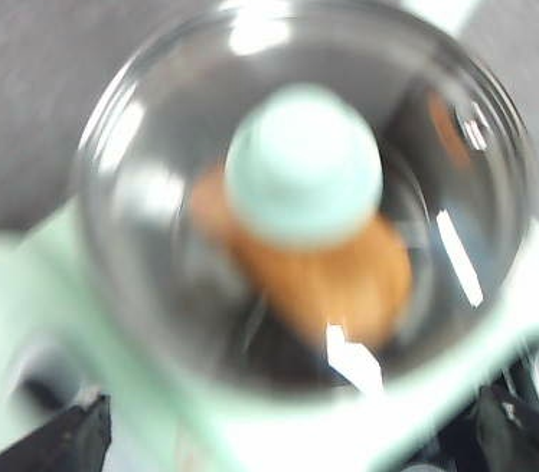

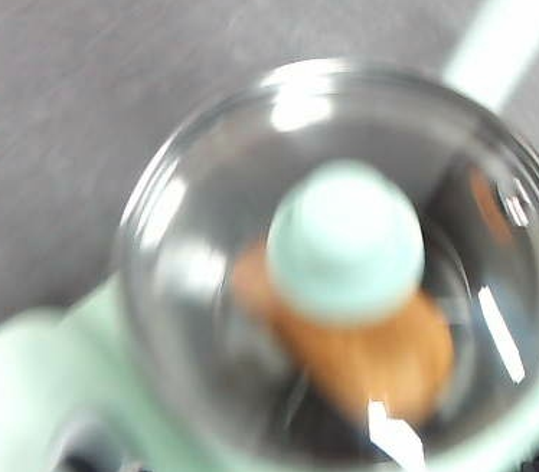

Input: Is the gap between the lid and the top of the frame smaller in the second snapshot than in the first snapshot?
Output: no
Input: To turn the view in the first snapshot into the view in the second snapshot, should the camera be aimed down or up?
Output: up
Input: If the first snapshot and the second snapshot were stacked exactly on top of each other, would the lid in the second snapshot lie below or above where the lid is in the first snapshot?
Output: below
